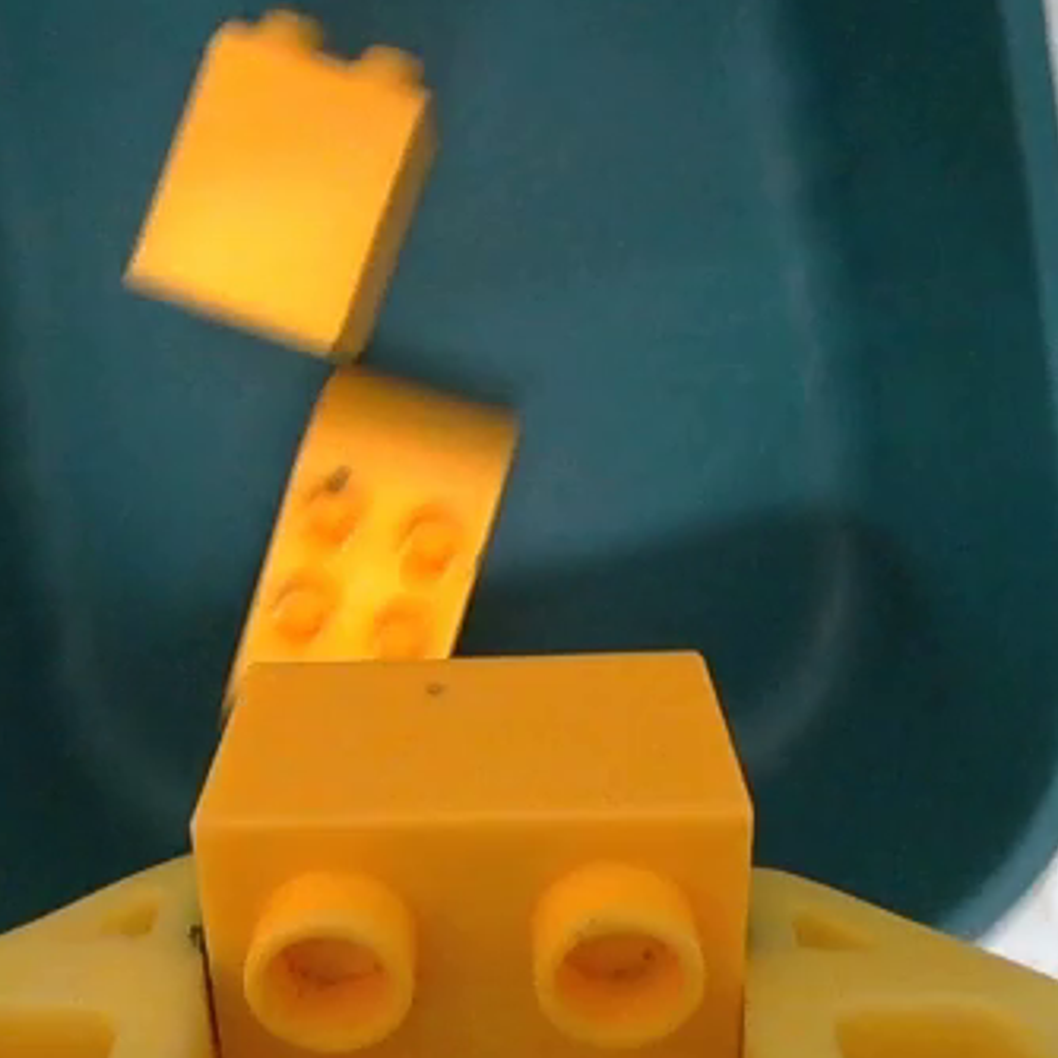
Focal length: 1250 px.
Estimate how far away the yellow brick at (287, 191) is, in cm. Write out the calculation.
True span ≈ 4.1 cm
Opposite edges: (241, 323), (335, 58)
Span in the image = √((335 − 241)² + (323 − 58)²) = 281 px
Distance = focal length × true span ÷ span in the image = 1250 × 4.1 ÷ 281 = 18.2 cm
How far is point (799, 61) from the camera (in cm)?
20.7
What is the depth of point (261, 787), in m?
0.07
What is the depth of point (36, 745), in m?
0.20
